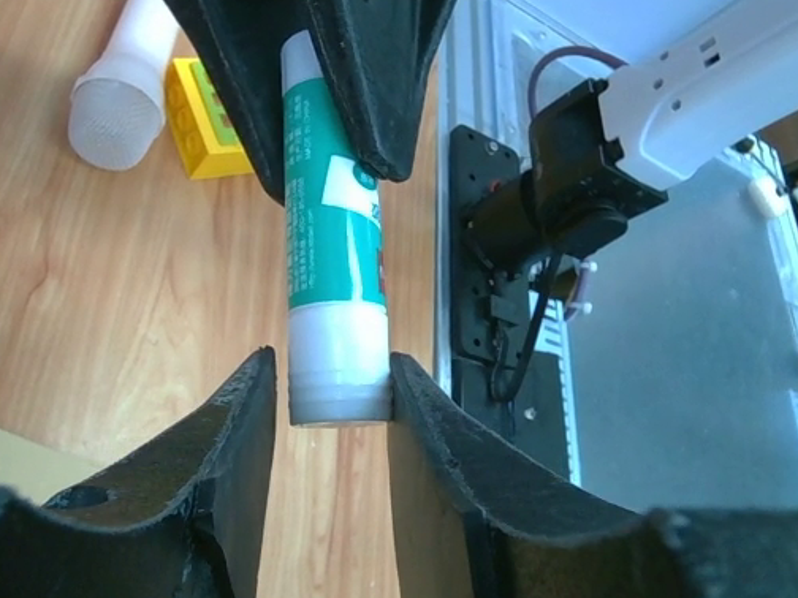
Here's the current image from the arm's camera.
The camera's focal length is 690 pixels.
How long is it, the glue stick at (336, 276)?

2.5 inches

From this photo, how wide is the glue stick at (336, 276)?

0.7 inches

Estimate the distance from the camera to the glue stick at (336, 276).

5.0 inches

